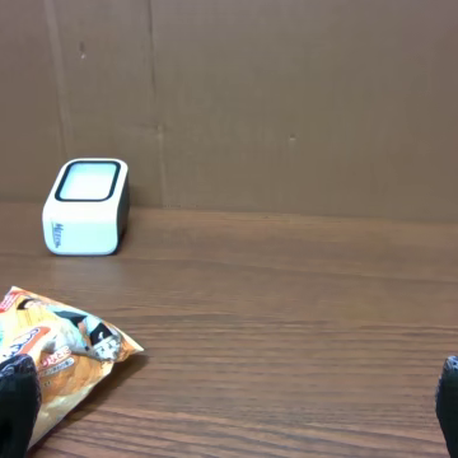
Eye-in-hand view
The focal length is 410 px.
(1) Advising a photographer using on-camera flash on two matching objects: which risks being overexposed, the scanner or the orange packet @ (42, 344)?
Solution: the orange packet
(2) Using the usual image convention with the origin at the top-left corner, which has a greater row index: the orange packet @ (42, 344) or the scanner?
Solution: the orange packet
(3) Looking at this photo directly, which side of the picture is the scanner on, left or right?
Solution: left
